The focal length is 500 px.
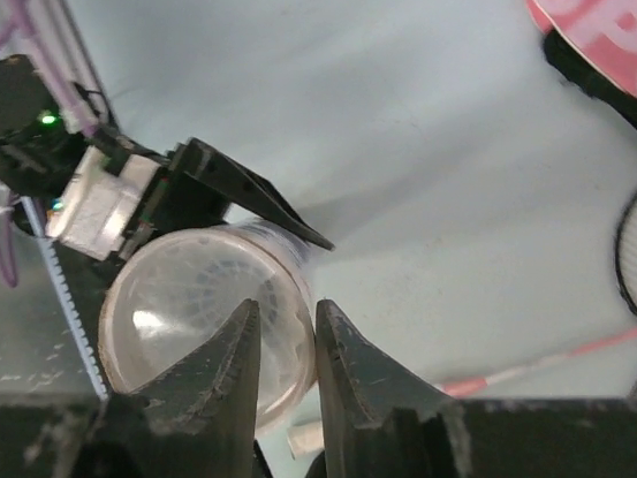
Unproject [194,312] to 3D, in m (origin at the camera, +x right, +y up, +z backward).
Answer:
(-0.042, -0.025, -0.162)

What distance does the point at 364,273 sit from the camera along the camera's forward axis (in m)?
0.547

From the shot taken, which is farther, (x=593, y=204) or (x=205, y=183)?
(x=593, y=204)

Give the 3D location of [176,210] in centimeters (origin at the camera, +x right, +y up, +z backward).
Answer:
(-8.9, 1.8, -30.6)

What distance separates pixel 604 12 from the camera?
58.8 centimetres

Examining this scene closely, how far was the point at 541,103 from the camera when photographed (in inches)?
23.08

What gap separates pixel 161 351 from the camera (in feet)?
0.526

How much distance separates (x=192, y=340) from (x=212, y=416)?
92 mm

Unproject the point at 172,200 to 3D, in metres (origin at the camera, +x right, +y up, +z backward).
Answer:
(-0.090, 0.023, -0.299)

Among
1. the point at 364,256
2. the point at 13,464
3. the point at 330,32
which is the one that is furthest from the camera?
the point at 330,32

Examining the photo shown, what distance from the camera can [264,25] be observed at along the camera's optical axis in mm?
601

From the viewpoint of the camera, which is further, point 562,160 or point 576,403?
point 562,160

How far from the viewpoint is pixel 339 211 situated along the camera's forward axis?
0.560 metres

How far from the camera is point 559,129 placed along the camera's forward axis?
580 millimetres

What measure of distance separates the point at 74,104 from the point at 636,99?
0.566 m

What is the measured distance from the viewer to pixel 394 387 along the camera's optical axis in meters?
0.081

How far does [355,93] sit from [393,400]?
54.6 centimetres

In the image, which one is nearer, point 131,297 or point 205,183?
point 131,297

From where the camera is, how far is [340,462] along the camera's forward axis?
96 millimetres

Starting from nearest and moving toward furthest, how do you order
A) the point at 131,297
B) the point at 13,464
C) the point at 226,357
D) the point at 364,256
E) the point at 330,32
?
1. the point at 13,464
2. the point at 226,357
3. the point at 131,297
4. the point at 364,256
5. the point at 330,32

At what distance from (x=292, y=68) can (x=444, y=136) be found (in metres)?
0.195

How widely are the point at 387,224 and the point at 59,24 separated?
1.541ft

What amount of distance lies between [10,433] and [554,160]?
2.035 ft
